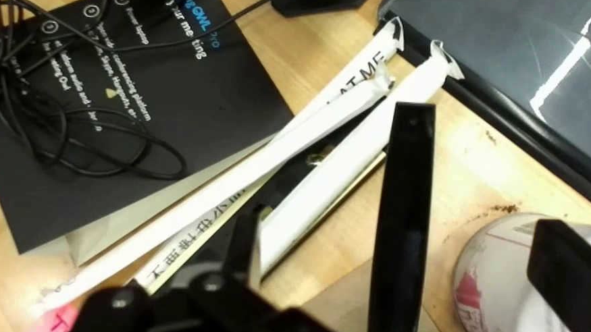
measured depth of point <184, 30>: 0.326 m
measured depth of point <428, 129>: 0.200 m
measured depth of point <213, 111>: 0.304 m
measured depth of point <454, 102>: 0.285 m
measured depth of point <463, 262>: 0.253 m
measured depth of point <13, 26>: 0.299 m
